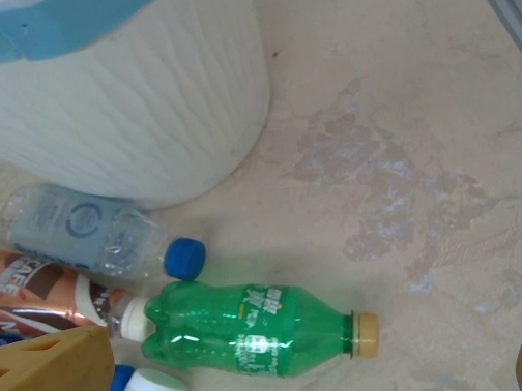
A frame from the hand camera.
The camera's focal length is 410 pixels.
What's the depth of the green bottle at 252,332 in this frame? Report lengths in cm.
26.0 centimetres
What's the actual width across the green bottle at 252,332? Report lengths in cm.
5.7 centimetres
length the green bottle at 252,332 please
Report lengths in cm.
13.8 centimetres
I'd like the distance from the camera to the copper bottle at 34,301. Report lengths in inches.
11.5 inches
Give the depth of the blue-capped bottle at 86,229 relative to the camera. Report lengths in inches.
11.9 inches
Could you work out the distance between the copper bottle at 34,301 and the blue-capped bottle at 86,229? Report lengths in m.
0.061 metres
